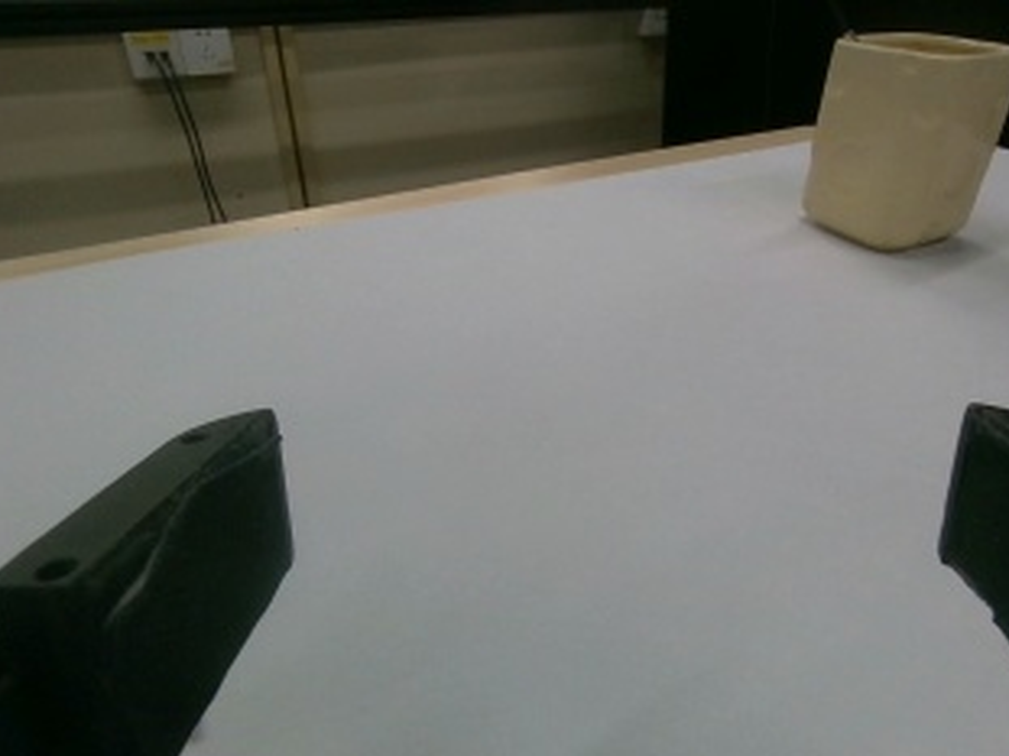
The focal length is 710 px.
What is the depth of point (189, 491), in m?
0.071
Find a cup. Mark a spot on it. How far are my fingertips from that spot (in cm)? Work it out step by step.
Where the fingertips would meet: pixel (606, 436), depth ≈ 11.4 cm
Cup: pixel (919, 89), depth ≈ 36.7 cm
Ahead = object depth − fingertip depth = 36.7 − 11.4 = 25.3 cm
Right of the fingertips ≈ 18.7 cm
Down from the fingertips ≈ -16.6 cm
Straight-line distance = √(ahead² + right² + down²) = √(25.3² + 18.7² + (-16.6)²) = 35.6 cm
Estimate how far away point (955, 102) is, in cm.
36.9
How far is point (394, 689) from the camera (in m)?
0.177
